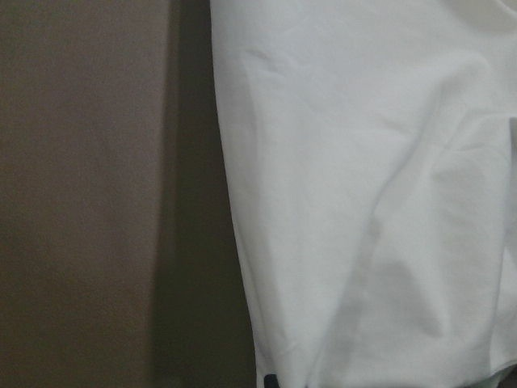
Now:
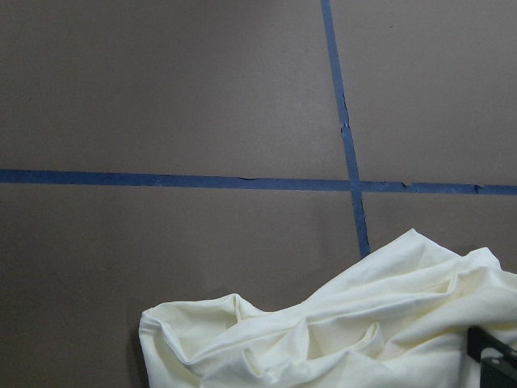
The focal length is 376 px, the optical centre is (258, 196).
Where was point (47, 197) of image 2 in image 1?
out of view
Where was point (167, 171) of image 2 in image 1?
out of view
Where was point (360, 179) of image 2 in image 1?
out of view
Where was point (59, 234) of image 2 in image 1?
out of view
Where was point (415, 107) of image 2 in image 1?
out of view
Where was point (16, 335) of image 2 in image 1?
out of view
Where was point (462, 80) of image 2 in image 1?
out of view
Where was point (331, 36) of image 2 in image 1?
out of view
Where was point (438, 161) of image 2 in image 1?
out of view
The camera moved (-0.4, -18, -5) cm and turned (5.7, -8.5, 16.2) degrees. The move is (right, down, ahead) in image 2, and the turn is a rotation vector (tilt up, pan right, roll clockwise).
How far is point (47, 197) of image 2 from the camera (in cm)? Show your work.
Same point in image 1: out of view, so can't triangulate
Estimated depth ≈ 26.8 cm
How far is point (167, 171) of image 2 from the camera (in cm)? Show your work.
Same point in image 1: out of view, so can't triangulate
Estimated depth ≈ 29.5 cm
